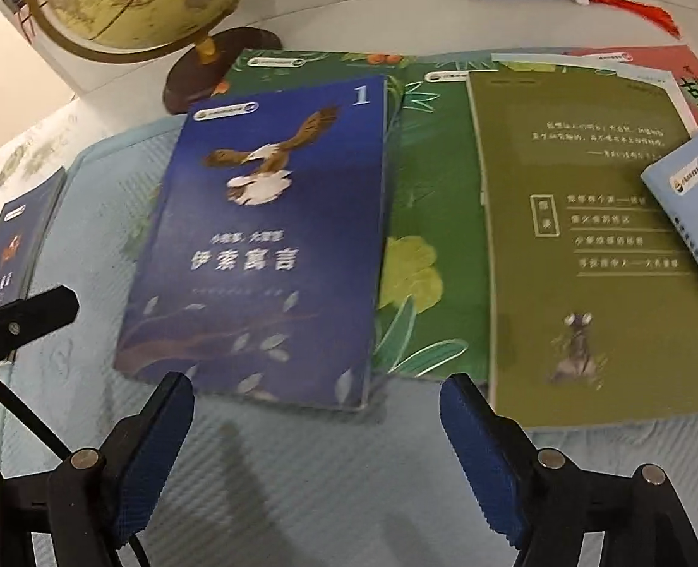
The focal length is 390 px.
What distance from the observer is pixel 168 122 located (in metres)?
0.319

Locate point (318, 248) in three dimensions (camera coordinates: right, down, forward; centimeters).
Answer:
(-1.7, -2.0, 22.4)

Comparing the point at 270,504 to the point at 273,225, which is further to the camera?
the point at 273,225

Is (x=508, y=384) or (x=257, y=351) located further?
(x=257, y=351)

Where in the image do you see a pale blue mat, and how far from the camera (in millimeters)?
(309, 486), 179 millimeters

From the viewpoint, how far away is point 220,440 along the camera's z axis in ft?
0.647

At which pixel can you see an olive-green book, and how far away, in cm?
(588, 259), 17.6 cm

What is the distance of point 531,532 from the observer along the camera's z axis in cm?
5.7

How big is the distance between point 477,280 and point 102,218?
0.305 metres

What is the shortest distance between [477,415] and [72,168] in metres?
0.458

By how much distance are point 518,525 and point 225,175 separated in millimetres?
269

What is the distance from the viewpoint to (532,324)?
0.174 meters

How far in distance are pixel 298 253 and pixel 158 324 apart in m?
0.105

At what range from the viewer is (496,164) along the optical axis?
20.9 cm

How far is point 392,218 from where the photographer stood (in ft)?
0.721

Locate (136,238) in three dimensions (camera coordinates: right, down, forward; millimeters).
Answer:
(-163, -34, 265)

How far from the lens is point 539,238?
187mm

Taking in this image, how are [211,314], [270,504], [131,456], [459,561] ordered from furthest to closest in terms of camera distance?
[211,314] > [270,504] > [459,561] > [131,456]

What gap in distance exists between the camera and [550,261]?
0.181 meters
